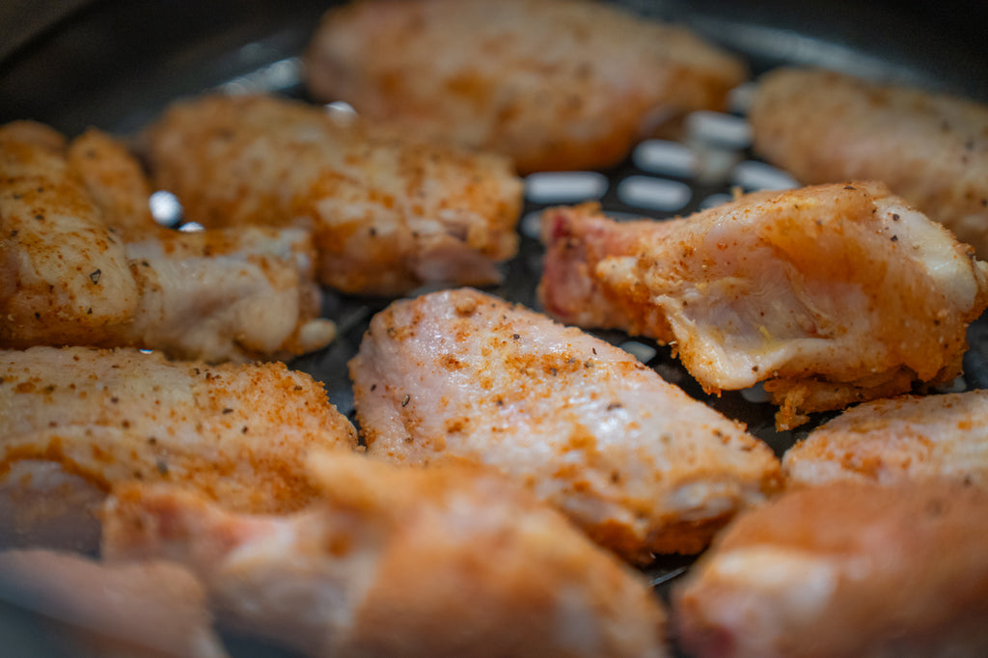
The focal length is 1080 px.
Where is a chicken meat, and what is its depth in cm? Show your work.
Location: (554, 419)
Opposite edges: (362, 344), (758, 502)
Size in pixels = sqrt((758 - 362)^2 + (502 - 344)^2) = 426 px
Actual size ≈ 7.8 cm
Depth = focal length * actual size / size in pixels = 1080 * 7.8 / 426 = 19.8 cm
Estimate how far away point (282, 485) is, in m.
0.20
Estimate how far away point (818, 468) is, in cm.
19.5
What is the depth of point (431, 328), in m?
0.22
